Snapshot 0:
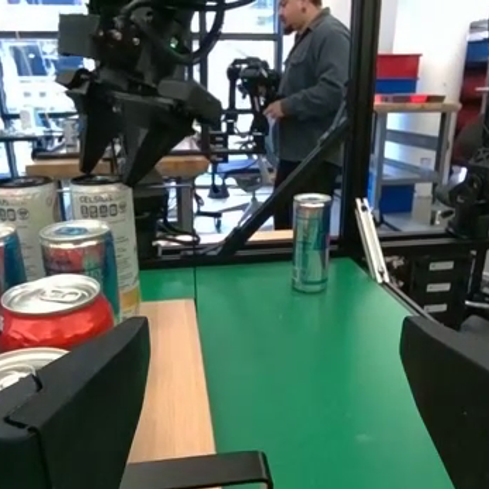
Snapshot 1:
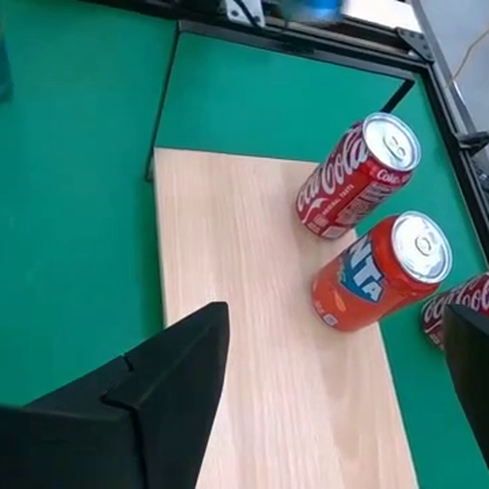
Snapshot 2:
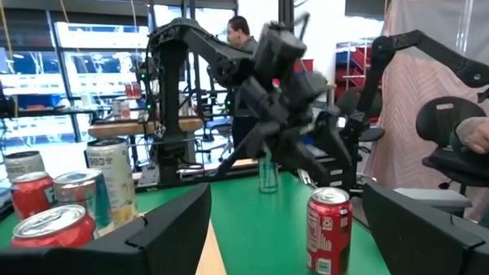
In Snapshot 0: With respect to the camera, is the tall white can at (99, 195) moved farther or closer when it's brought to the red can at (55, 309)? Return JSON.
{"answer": "closer"}

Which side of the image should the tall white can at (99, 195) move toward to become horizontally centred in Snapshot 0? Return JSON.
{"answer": "right"}

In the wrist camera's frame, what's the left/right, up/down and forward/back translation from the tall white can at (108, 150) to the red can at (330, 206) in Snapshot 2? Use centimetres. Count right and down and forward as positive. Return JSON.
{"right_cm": 32.9, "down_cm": 7.9, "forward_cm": -2.4}

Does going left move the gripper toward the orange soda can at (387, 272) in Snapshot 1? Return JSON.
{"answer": false}

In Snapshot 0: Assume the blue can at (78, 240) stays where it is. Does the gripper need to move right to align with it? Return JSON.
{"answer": false}

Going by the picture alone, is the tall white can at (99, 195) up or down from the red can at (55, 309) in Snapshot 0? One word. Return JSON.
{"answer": "up"}

